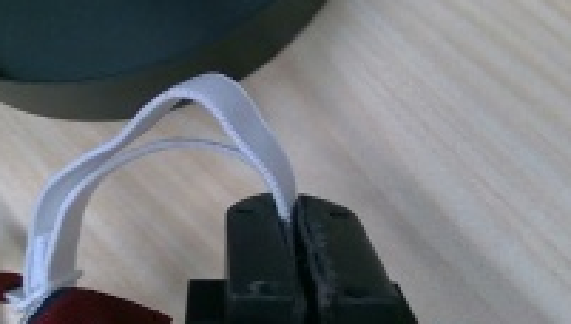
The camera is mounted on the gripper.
Could you estimate how far the spot at pixel <501, 197> is from the camera in inches? Just the number.
6.5
From the camera's point of view, is the spot at pixel <407, 106> more than 10in away? True or false?
false
From where this photo was taken, how far away is the spot at pixel <345, 29> in inches? Just the number.
7.0
Give me the depth of the spot at pixel <1, 46>. [inches] Just the number.
6.9
I'd like the distance from the camera to the spot at pixel <61, 143>. [inches] Just the number.
6.7
Tell me the distance from the viewpoint to the spot at pixel <180, 191>. [inches] Just the number.
6.5
Not the pixel distance, the real one: how far is the spot at pixel <345, 29> from the spot at pixel <61, 143> in inches? Just the number.
3.4
distance camera the spot at pixel <217, 265>
[inches] Just the number.
6.3
